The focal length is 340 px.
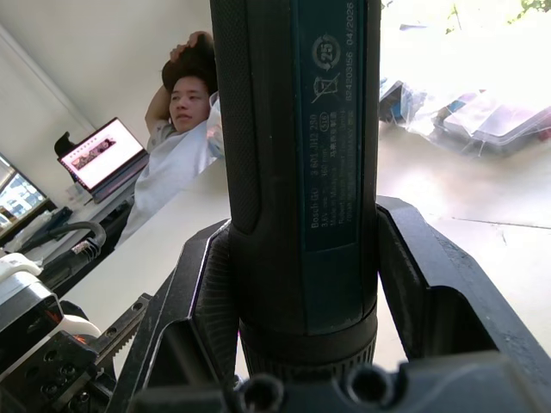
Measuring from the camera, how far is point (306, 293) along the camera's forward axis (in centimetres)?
7.4

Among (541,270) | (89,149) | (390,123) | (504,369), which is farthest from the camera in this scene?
(89,149)

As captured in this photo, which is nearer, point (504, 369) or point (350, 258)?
point (504, 369)

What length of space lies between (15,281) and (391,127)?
0.407 m

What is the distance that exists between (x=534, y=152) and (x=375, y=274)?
0.282 m

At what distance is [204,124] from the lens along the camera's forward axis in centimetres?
98.8

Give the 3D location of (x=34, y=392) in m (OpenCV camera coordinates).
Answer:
(-0.119, 0.093, 0.162)

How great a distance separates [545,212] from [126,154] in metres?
1.396

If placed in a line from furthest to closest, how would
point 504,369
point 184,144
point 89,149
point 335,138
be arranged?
point 89,149
point 184,144
point 335,138
point 504,369

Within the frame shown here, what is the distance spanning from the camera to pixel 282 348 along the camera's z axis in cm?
8.0

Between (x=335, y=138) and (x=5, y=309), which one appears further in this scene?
(x=5, y=309)

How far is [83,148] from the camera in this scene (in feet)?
4.303

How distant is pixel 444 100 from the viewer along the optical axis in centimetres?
32.3

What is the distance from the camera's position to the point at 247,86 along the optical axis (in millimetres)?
63

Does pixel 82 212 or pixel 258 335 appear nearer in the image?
pixel 258 335

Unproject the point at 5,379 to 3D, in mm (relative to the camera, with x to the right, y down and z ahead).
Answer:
(-132, 86, 162)

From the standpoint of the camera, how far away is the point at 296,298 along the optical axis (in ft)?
0.245

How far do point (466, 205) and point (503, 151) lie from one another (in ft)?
0.223

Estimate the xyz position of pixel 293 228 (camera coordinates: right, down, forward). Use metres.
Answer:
(0.003, 0.005, 0.069)

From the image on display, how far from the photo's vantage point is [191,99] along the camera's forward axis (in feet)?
3.218

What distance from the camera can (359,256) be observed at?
0.075m

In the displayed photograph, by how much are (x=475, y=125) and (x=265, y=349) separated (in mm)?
295
